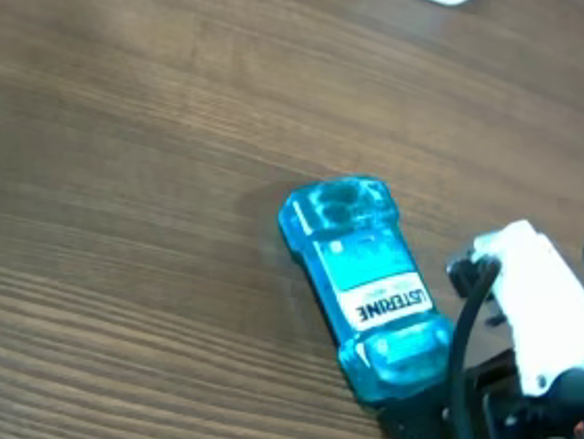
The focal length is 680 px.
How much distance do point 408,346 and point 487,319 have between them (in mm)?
67

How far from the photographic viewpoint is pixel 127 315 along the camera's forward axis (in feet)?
1.205

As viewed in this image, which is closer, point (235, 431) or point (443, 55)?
point (235, 431)

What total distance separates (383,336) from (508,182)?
0.722 ft

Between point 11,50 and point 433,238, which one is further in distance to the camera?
point 433,238

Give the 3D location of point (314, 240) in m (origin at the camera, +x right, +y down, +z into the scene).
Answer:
(0.012, 0.013, 0.413)

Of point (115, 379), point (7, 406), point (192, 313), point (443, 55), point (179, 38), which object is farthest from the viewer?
point (443, 55)

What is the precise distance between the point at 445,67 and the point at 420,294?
0.774 ft

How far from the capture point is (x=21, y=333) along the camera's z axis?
336 millimetres

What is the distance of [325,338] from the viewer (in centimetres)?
42.1

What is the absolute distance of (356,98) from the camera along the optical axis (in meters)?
0.517

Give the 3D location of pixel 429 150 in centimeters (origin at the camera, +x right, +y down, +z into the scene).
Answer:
(10.0, -5.1, 52.9)

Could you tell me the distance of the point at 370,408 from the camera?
0.415m

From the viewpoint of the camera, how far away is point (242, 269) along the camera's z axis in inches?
16.27

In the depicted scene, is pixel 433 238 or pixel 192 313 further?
pixel 433 238

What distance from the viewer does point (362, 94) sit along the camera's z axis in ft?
1.713

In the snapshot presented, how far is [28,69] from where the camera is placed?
1.313 ft

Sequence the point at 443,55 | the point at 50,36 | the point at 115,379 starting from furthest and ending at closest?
the point at 443,55
the point at 50,36
the point at 115,379

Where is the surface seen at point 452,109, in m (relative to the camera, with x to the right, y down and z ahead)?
(0.124, -0.087, 0.560)

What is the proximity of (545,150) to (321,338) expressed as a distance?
285 millimetres

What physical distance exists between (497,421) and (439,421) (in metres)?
0.050

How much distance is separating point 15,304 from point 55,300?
2.1 cm

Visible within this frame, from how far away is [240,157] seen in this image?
447 mm
